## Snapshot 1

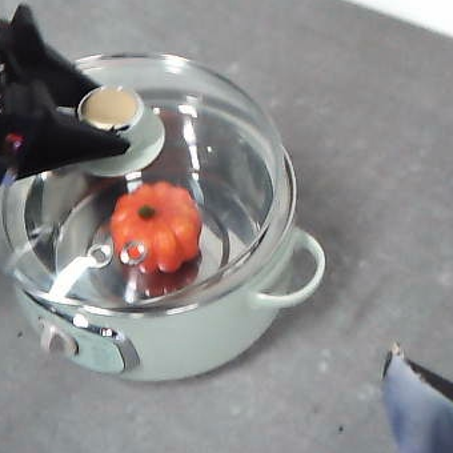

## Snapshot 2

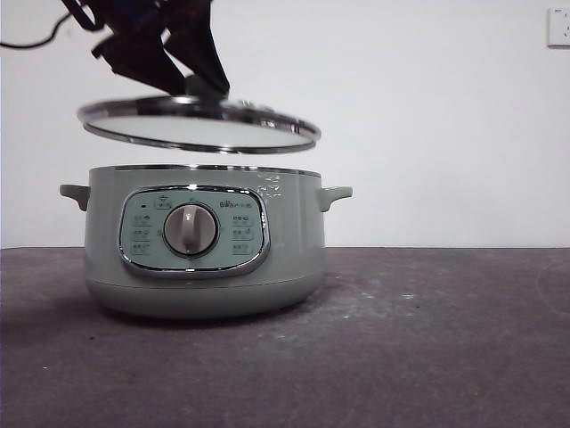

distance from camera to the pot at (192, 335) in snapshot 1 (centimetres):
44.7
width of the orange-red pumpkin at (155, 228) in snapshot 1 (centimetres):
8.1
